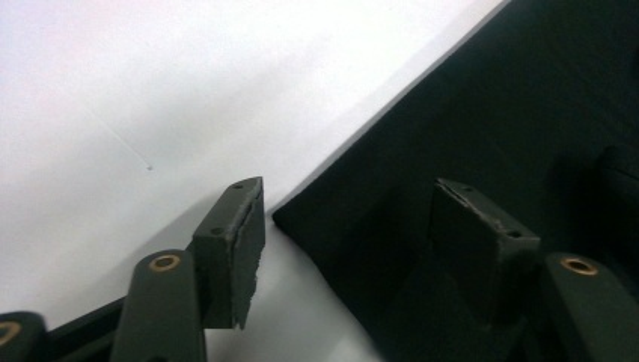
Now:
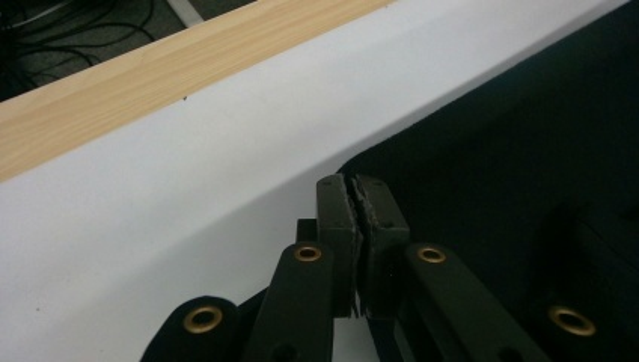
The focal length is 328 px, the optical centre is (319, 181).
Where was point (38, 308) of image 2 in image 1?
out of view
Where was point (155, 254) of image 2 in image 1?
out of view
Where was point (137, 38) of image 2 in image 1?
out of view
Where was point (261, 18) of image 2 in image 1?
out of view
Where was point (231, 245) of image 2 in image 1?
out of view
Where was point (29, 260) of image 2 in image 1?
out of view
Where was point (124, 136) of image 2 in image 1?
out of view
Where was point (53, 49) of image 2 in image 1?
out of view
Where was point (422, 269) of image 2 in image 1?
on the gripper
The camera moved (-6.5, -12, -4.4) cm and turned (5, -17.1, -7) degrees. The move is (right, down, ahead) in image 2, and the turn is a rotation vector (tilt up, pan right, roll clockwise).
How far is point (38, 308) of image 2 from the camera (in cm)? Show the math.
Same point in image 1: out of view, so can't triangulate
Estimated depth ~ 18.7 cm
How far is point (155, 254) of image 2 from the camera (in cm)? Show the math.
Same point in image 1: out of view, so can't triangulate
Estimated depth ~ 20.0 cm
